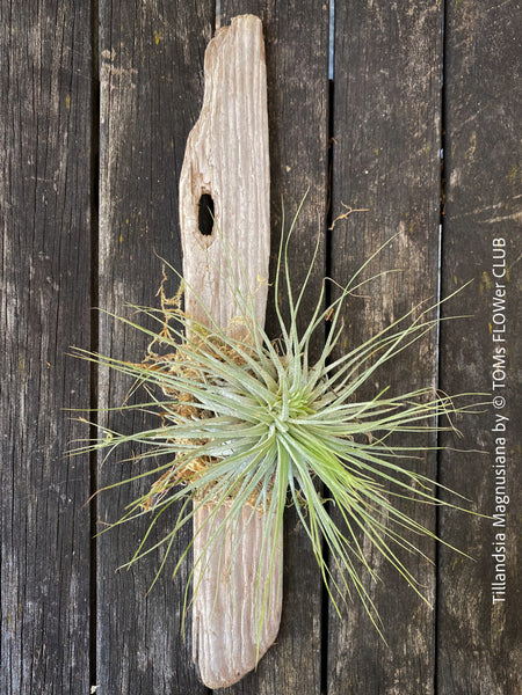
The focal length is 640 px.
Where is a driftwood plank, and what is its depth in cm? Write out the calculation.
Position in the image: (212, 298)
Edges: (231, 24), (231, 682)
Size in the image = 682 - 24 = 658 px
True size ~ 36.2 cm
Distance = focal length * true size / size in the image = 640 * 36.2 / 658 = 35.2 cm
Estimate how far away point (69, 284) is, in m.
0.370
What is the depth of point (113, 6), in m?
0.364
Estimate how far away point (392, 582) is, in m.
0.365
